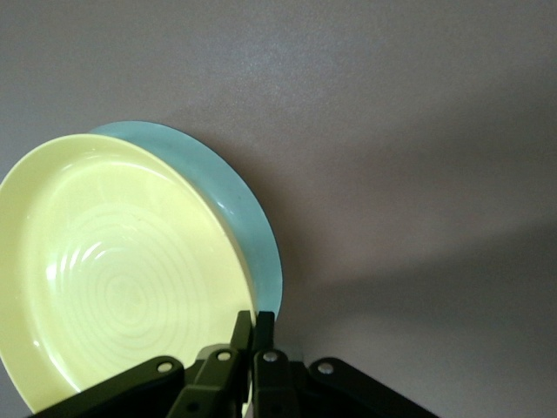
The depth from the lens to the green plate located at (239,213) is 0.180 meters.
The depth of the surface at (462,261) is 0.162 meters.
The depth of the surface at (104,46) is 0.191 meters.
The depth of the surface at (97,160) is 0.183 meters.
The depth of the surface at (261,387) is 0.097 meters.
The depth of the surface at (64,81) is 0.205 meters.
